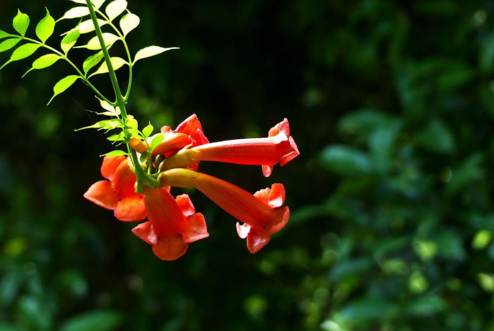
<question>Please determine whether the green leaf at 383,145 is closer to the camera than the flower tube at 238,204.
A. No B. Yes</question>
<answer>A.</answer>
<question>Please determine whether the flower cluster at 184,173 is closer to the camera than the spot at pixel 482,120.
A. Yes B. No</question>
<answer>A.</answer>
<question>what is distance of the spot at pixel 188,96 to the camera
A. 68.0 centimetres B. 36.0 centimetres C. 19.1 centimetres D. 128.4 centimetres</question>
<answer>D.</answer>
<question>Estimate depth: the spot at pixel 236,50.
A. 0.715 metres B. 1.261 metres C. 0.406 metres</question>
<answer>B.</answer>
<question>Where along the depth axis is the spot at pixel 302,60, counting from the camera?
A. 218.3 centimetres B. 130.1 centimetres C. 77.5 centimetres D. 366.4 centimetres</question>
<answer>B.</answer>
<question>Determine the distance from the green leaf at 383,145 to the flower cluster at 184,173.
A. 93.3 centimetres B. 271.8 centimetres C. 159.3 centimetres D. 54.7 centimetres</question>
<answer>D.</answer>
